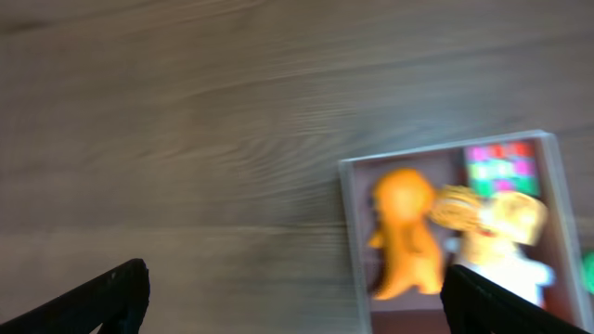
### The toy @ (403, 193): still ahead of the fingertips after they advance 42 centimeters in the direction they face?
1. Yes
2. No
2

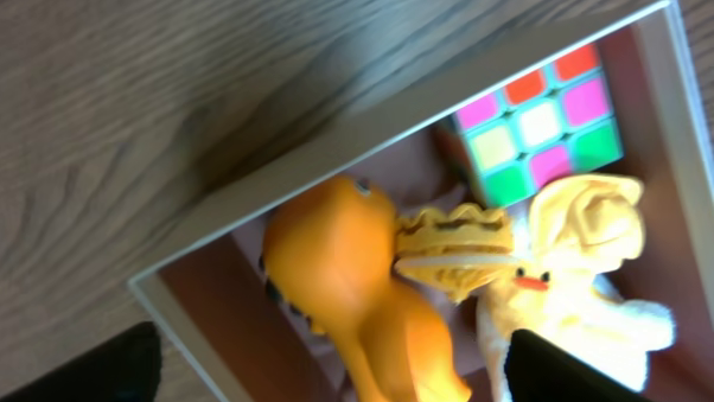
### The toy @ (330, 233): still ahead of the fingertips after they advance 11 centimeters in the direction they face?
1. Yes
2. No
2

